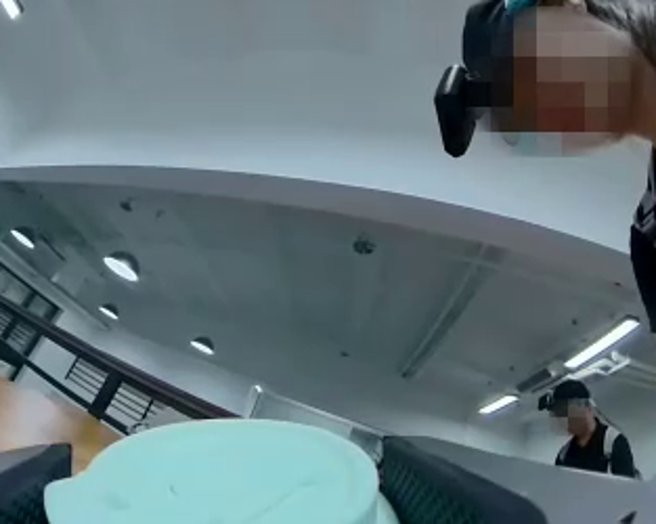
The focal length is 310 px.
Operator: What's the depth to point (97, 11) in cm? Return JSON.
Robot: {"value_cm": 213}
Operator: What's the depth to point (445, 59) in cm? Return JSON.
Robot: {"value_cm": 215}
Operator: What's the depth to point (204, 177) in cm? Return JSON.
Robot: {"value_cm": 175}
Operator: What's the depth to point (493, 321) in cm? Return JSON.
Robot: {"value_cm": 402}
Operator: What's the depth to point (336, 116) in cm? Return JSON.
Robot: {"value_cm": 199}
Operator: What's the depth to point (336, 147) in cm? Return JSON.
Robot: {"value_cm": 178}
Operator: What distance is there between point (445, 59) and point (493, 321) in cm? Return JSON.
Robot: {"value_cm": 313}
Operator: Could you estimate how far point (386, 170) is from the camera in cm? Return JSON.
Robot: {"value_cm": 165}
